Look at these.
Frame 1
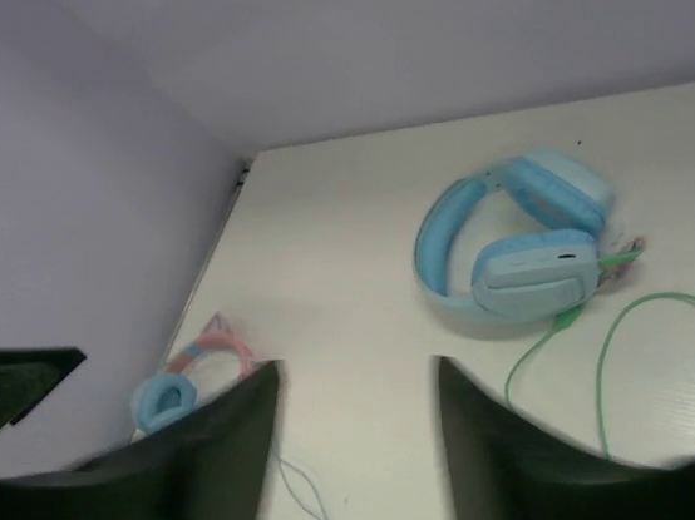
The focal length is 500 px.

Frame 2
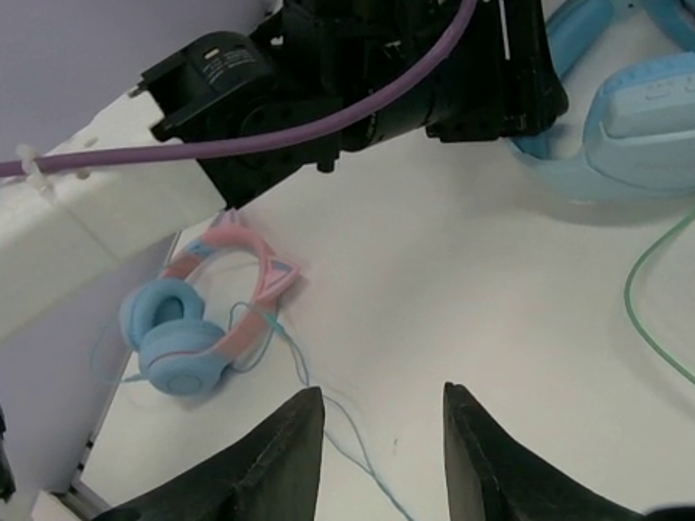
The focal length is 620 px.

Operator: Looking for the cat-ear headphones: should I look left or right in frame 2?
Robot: left
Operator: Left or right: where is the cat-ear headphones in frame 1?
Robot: right
